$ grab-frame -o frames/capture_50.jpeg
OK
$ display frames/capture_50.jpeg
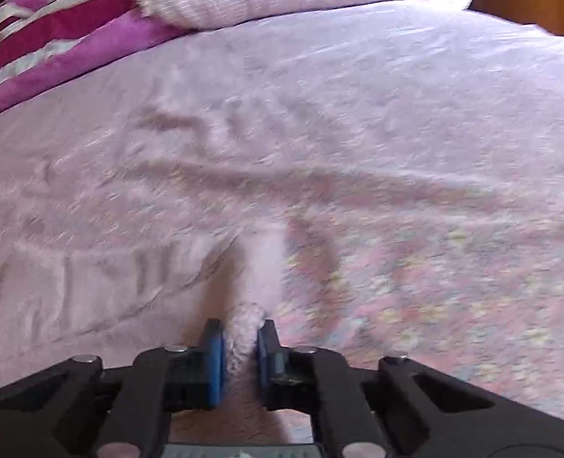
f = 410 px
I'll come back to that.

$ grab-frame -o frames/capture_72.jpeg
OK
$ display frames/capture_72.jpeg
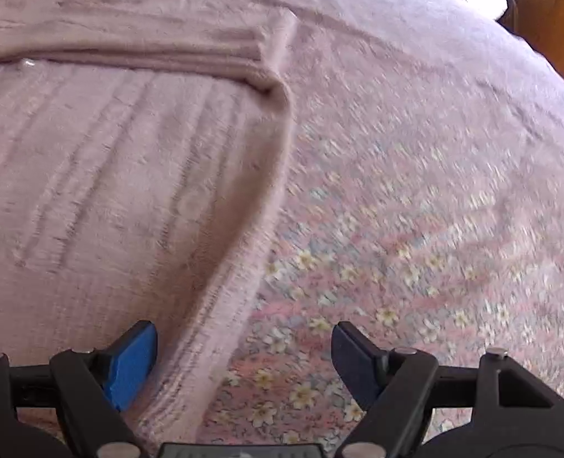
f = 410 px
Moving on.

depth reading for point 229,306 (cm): 17.4
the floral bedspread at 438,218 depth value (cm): 24.8
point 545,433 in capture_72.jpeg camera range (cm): 5.4
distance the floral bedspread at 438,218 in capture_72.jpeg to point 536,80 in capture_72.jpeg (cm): 55.4
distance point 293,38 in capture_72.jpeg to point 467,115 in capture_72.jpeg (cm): 20.3
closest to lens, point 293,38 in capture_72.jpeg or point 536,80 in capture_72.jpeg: point 293,38 in capture_72.jpeg
